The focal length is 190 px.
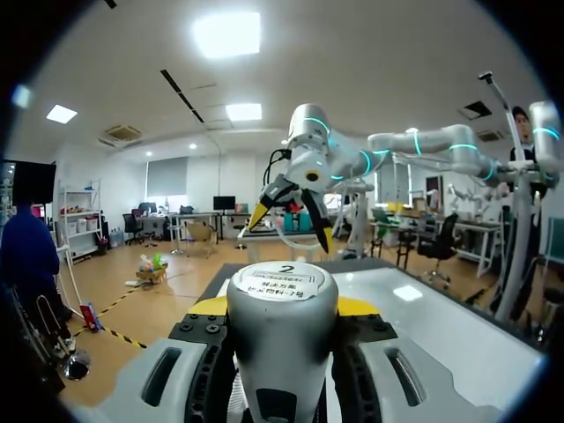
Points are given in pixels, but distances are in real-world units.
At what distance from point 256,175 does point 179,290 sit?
3.709 metres

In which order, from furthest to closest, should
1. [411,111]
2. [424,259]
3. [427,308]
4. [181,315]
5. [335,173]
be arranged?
[424,259], [411,111], [181,315], [335,173], [427,308]

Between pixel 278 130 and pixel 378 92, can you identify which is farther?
pixel 278 130

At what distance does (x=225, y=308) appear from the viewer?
0.081 m

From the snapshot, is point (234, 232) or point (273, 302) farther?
point (234, 232)

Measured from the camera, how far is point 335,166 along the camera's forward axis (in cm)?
47.1

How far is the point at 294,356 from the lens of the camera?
61 millimetres

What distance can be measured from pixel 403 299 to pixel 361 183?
180.3 cm

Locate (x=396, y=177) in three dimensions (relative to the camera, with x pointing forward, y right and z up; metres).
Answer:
(4.264, 2.909, 1.083)

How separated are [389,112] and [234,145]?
365.1 centimetres

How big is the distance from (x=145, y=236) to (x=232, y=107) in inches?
164.19

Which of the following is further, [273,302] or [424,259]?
[424,259]

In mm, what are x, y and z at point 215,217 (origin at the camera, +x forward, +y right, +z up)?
(4728, -1892, 29)

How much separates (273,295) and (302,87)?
2.836 m

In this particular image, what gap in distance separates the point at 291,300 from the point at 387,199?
5.132 m

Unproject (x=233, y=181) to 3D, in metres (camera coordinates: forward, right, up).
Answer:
(4.889, -1.457, 0.993)

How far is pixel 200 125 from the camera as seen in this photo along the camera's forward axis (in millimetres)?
3170

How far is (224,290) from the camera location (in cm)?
47.6

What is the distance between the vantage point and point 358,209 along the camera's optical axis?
224.9cm

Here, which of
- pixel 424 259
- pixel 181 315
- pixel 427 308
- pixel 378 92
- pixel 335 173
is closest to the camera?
pixel 427 308

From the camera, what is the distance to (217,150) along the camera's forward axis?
461.2 centimetres

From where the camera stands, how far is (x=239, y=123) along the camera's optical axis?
334.0 centimetres

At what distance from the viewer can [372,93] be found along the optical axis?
2.120 meters
